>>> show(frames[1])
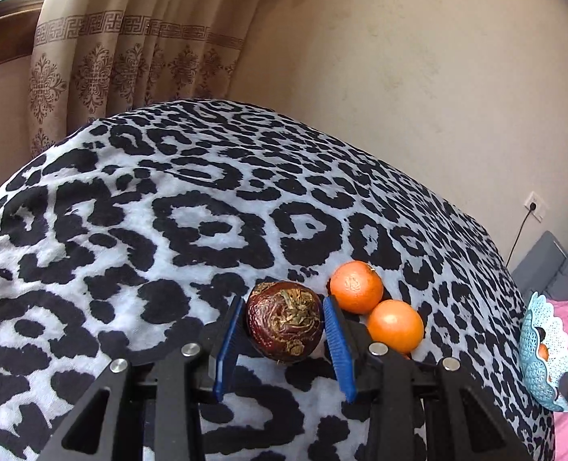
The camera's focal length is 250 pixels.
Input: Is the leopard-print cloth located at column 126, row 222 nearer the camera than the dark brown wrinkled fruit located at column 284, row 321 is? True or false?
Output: false
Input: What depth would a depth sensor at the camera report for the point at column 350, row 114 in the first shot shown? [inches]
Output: 35 in
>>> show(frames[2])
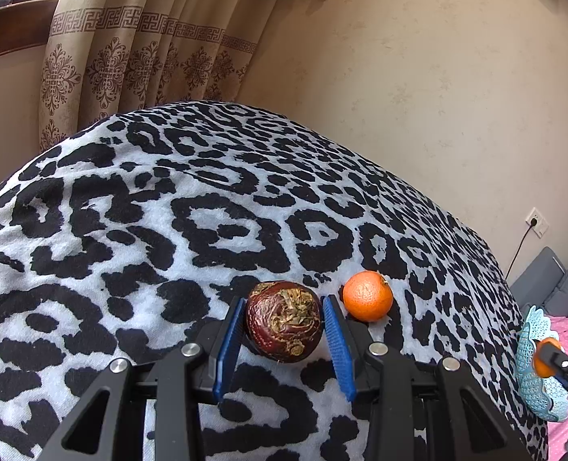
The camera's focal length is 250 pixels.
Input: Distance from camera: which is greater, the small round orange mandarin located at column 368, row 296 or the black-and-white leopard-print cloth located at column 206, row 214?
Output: the black-and-white leopard-print cloth
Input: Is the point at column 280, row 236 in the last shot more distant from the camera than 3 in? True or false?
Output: true
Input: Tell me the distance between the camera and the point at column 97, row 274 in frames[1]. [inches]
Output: 5 in
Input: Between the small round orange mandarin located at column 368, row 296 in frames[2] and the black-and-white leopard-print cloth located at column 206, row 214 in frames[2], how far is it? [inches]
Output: 5 in
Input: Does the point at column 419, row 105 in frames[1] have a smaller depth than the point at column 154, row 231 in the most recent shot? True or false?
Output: false
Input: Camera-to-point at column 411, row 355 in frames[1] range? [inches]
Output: 6 in
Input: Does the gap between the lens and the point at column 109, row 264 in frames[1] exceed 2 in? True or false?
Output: true
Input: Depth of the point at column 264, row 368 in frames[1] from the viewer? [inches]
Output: 5 in
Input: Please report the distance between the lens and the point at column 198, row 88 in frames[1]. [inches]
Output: 36 in
